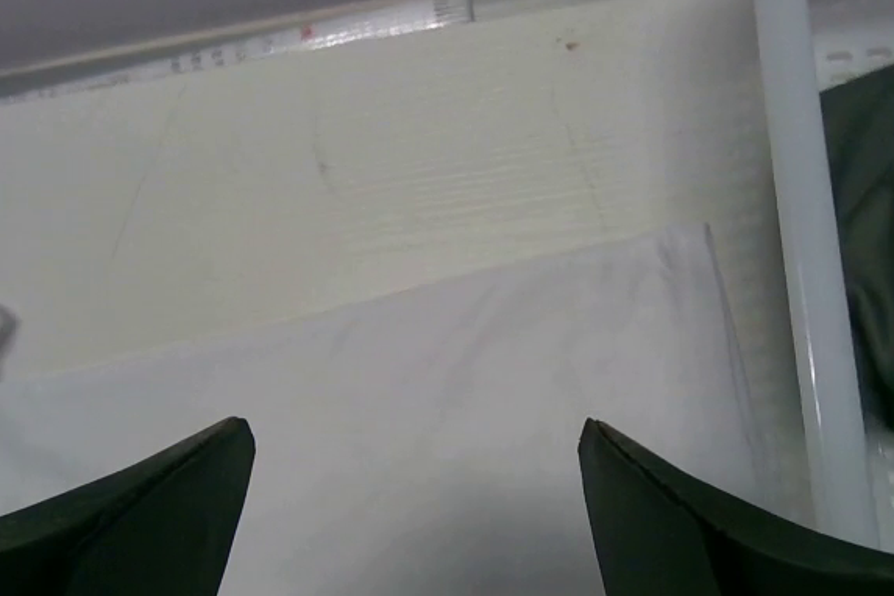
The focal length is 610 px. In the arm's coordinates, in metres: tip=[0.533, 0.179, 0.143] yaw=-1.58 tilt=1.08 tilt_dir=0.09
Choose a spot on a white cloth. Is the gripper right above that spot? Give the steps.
White cloth: at (411, 588)
Where the gripper would land: (476, 456)
Offset right in the image ≈ -0.028 m
Offset up in the image ≈ -0.057 m
Image right, in the arm's axes = (cos(yaw), sin(yaw)) = (cos(-1.58), sin(-1.58)) = (-0.009, -1.000)
Image up, in the arm's axes = (-sin(yaw), cos(yaw)) = (1.000, -0.009)
Move = offset right × image right + offset up × image up = -0.028 × (-0.009, -1.000) + (-0.057) × (1.000, -0.009) = (-0.057, 0.029) m
Goal = tip + move = (0.533, 0.179) + (-0.057, 0.029) = (0.476, 0.208) m
Distance to move = √((-0.057)² + 0.029²) = 0.064 m
Lined up (within 0.02 m)? 0.064 ≥ 0.02, so no
